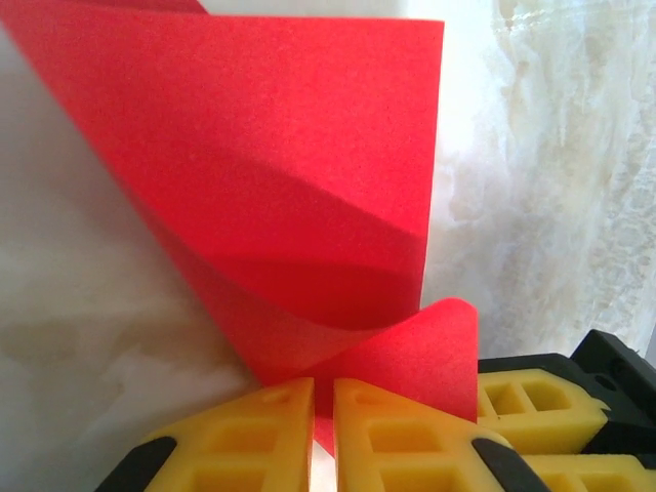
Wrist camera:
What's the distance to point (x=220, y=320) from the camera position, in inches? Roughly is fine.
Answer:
3 inches
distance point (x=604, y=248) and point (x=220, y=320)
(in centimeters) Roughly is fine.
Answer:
27 centimeters
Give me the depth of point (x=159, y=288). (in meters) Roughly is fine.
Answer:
0.07 meters
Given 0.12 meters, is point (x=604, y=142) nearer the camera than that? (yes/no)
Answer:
no
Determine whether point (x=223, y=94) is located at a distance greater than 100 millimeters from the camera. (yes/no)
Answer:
no
